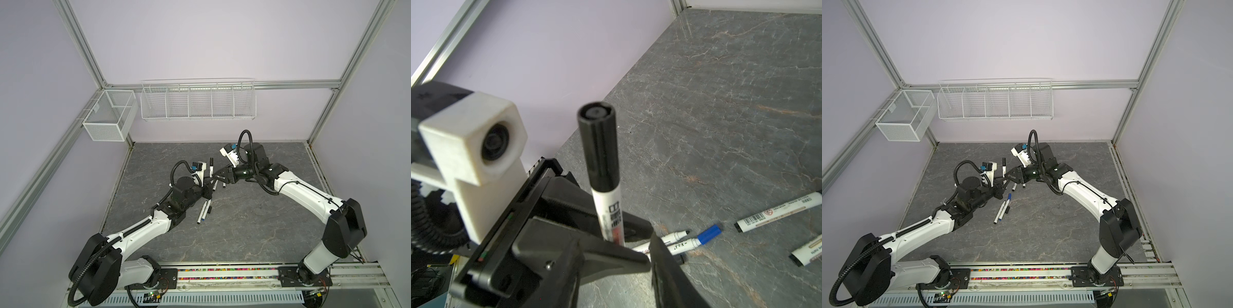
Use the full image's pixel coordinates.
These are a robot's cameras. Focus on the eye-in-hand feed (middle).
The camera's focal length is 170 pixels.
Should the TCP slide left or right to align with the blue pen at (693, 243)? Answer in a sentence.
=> Relative to the gripper, the blue pen at (693, 243) is on the right.
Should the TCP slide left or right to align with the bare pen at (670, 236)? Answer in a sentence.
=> Relative to the gripper, the bare pen at (670, 236) is on the right.
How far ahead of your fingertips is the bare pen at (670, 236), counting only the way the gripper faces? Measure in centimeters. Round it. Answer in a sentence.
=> Ignoring sideways offset, the bare pen at (670, 236) is ahead of the fingertips along the gripper's pointing direction by 13 cm.
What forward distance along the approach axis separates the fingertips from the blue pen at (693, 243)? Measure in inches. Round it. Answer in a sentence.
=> The approach-axis offset between the TCP and the blue pen at (693, 243) is 5 in.
